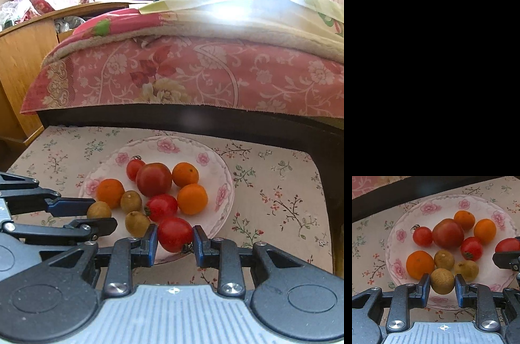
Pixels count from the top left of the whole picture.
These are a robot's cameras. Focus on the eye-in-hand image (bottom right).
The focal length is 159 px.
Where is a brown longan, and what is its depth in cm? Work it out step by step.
Position in the image: (442, 281)
Edge pixels: (442, 268), (442, 294)
Size in the image = 294 - 268 = 26 px
Real size ≈ 2.5 cm
Depth = focal length · real size / size in the image = 159 · 2.5 / 26 = 15.3 cm
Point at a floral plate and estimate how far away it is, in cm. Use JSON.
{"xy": [406, 223], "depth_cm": 24.0}
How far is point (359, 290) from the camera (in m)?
0.20
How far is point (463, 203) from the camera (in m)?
0.26
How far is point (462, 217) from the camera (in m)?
0.22
